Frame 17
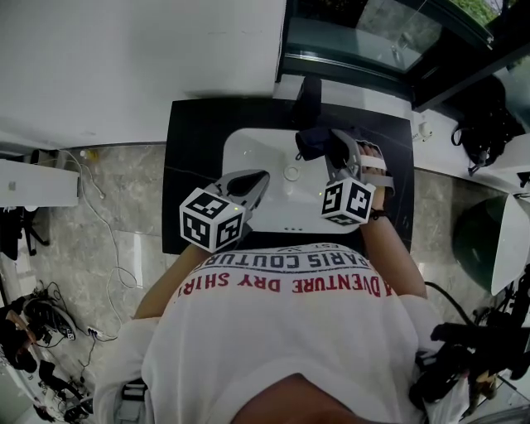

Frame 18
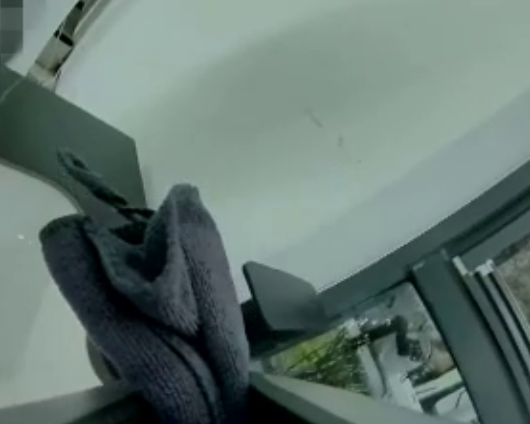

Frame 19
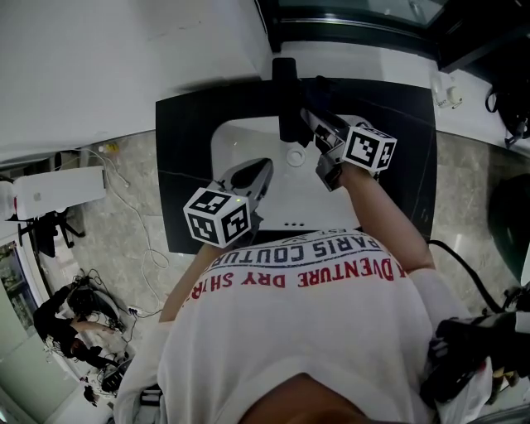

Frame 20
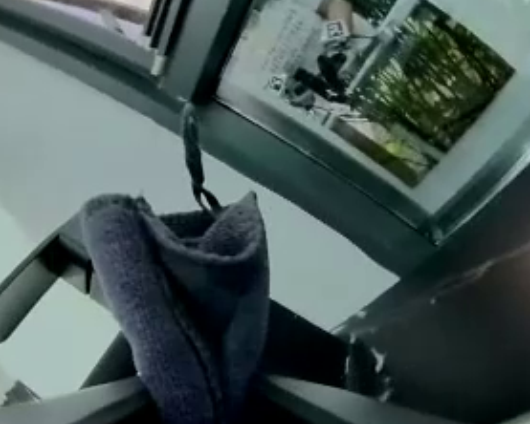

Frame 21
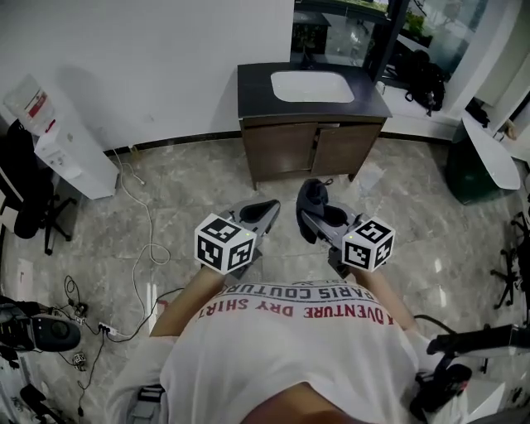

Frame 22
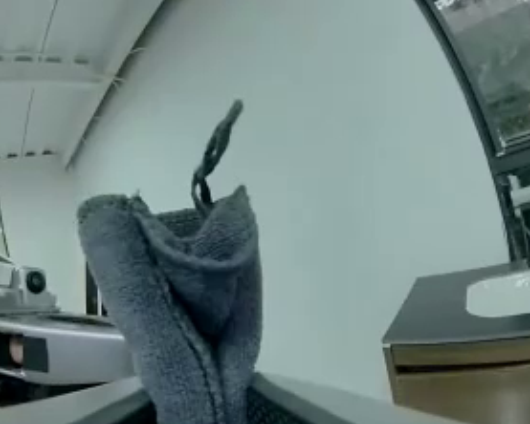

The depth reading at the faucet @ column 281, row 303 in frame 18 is 169mm.
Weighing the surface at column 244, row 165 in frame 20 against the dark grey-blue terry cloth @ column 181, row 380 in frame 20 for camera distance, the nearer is the dark grey-blue terry cloth @ column 181, row 380 in frame 20.
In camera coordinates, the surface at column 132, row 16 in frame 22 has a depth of 1707mm.
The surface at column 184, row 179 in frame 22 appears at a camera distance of 1881mm.
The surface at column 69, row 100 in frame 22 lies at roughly 2387mm from the camera.
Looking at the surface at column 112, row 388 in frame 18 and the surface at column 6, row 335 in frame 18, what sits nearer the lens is the surface at column 112, row 388 in frame 18.
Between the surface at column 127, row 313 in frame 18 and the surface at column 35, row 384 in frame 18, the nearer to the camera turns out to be the surface at column 127, row 313 in frame 18.
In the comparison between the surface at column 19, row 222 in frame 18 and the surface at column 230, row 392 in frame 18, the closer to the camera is the surface at column 230, row 392 in frame 18.
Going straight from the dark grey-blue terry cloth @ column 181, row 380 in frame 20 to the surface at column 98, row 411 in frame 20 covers 25mm.
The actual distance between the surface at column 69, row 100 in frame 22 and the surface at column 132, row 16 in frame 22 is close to 1244mm.
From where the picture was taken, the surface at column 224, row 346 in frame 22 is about 84mm away.
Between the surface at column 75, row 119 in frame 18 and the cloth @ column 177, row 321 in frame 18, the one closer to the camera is the cloth @ column 177, row 321 in frame 18.
